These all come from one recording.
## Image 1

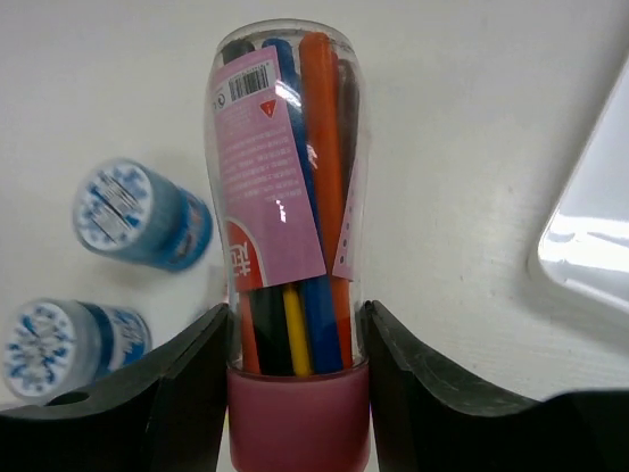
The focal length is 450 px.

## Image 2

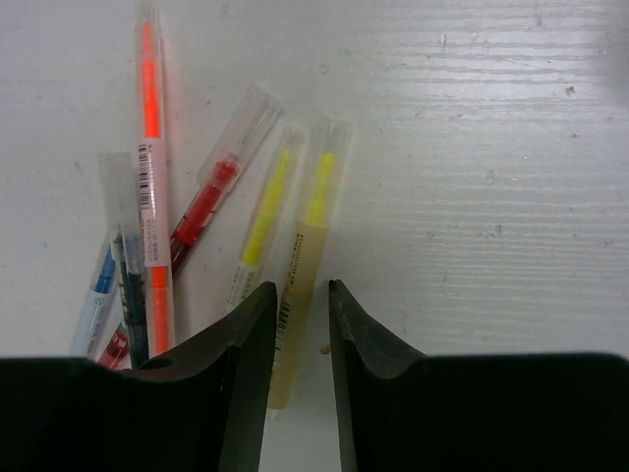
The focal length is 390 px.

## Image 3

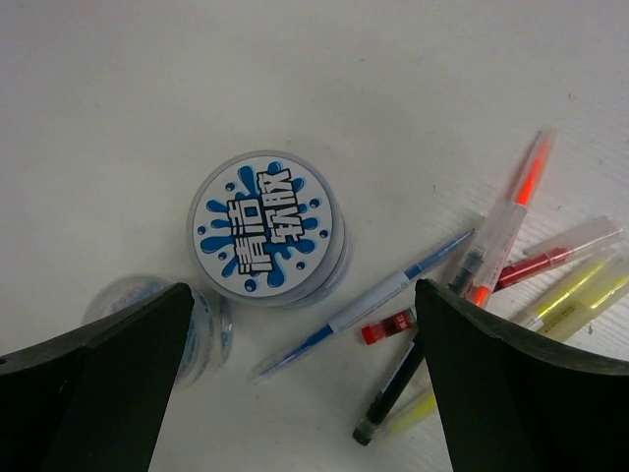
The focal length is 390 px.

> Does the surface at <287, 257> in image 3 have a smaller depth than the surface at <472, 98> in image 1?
Yes
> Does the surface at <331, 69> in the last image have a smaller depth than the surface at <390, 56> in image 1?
Yes
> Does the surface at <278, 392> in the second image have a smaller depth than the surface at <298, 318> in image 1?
No
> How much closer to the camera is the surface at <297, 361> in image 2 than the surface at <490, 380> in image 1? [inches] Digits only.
3.9
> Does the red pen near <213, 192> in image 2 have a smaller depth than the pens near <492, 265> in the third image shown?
Yes
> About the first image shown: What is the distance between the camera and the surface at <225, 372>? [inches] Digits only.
4.9
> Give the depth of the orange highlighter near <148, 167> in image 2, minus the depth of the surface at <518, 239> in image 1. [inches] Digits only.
-4.9
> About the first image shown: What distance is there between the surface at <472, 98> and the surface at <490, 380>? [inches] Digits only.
7.2
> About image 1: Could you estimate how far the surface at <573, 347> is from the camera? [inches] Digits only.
9.8
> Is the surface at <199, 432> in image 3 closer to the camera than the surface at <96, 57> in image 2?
No
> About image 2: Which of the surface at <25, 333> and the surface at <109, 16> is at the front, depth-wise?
surface at <109, 16>
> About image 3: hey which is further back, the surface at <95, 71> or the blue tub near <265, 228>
surface at <95, 71>
